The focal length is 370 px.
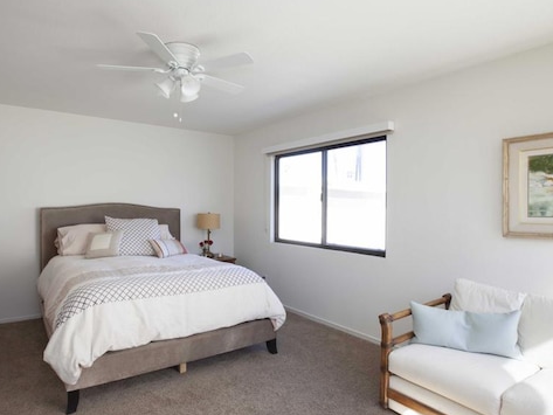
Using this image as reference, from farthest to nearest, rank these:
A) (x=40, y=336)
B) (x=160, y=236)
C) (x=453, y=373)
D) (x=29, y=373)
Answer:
(x=160, y=236) > (x=40, y=336) > (x=29, y=373) > (x=453, y=373)

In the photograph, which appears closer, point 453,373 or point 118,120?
point 453,373

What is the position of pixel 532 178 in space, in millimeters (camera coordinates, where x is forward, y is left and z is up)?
(2613, -1720, 197)

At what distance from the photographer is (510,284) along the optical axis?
273 centimetres

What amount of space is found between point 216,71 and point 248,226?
107 inches

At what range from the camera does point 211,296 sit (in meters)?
2.83

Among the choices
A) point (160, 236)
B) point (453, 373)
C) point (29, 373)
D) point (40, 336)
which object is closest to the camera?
point (453, 373)

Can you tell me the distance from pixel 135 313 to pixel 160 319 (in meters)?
0.19

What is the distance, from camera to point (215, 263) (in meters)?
3.51

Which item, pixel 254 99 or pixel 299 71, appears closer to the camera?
pixel 299 71

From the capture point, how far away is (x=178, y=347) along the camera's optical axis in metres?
2.67

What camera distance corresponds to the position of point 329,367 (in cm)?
303

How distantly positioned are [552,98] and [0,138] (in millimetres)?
4967

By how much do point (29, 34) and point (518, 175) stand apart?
133 inches

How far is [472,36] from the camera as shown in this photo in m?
2.42

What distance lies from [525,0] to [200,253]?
440cm

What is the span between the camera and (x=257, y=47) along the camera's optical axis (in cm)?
251

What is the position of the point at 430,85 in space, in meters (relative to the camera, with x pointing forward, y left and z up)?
(3.19, -1.28, 1.02)

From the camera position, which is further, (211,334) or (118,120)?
(118,120)

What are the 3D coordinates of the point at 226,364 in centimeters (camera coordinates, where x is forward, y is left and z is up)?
(302, 42, -129)

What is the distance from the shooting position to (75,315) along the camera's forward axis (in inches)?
88.7

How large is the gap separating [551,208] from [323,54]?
183cm

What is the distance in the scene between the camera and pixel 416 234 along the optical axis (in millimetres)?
3307
